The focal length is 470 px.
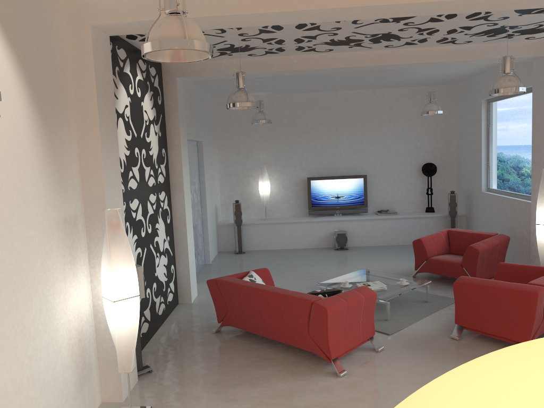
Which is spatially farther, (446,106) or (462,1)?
(446,106)

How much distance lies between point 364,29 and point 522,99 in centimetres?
401

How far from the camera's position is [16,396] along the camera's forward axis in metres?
3.02

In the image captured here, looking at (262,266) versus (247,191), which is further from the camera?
(247,191)

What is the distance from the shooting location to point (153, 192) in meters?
6.04

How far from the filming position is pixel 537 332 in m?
4.79

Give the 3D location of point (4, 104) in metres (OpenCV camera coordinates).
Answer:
(-1.72, -0.64, 3.03)

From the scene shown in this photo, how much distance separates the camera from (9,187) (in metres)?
3.04

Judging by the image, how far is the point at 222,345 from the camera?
17.8 feet

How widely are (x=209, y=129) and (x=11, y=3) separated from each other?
704 centimetres

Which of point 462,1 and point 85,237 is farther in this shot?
point 85,237

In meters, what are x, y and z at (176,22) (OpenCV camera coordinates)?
(-0.48, -0.92, 2.38)

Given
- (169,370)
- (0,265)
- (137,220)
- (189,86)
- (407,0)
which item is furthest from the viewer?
(189,86)

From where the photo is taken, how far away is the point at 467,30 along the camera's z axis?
559cm

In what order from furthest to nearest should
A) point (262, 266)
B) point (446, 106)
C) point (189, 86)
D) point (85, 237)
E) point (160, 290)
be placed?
1. point (446, 106)
2. point (262, 266)
3. point (189, 86)
4. point (160, 290)
5. point (85, 237)

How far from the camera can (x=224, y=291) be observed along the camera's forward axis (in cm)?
544

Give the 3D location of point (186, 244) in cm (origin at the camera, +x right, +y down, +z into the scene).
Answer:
(-126, 60, 694)

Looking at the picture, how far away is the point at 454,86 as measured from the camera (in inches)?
418

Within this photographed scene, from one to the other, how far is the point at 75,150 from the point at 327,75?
18.2 feet

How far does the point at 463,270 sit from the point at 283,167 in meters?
5.12

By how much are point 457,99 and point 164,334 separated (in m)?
8.27

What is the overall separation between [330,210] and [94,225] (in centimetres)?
736

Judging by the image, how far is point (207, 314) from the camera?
648cm
